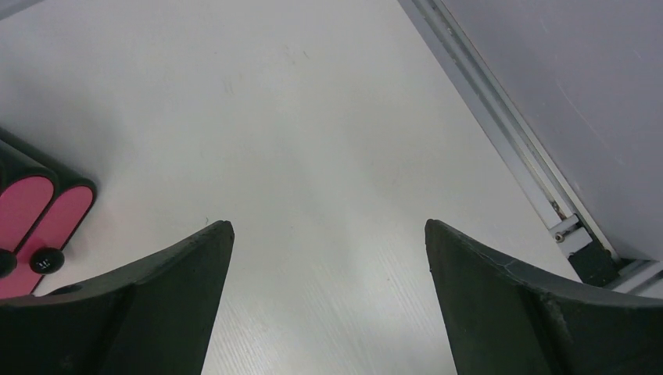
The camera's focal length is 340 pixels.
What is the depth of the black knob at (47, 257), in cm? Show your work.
Physical span: about 2.9 cm
Endpoints: (47, 248), (47, 274)
Apparent span = 274 - 248 = 26 px
Distance = focal length * physical span / apparent span = 340 * 2.9 / 26 = 37.9 cm
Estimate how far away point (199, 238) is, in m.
0.118
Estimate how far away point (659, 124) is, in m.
0.326
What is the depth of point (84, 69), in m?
0.449
